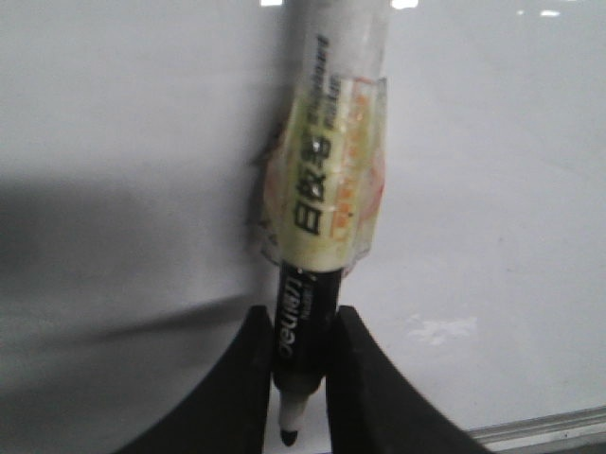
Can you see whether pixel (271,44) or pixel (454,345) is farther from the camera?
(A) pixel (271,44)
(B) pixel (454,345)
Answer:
B
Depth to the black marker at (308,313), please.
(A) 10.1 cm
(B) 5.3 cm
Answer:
A
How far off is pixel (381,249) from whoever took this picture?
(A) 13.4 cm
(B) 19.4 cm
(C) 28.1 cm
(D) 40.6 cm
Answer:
A
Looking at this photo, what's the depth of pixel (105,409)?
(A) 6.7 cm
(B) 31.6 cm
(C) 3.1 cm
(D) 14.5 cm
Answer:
D
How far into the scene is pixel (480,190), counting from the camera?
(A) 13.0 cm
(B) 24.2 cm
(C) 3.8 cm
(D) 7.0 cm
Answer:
A
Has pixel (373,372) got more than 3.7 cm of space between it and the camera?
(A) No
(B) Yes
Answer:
B
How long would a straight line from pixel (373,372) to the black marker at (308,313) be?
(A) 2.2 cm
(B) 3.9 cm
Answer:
A
